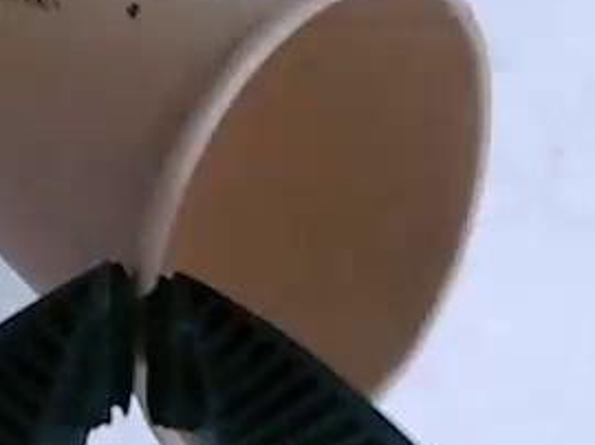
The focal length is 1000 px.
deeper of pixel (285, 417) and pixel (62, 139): Pixel (62, 139).
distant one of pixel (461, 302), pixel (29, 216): Pixel (461, 302).
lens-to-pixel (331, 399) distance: 0.110 m.
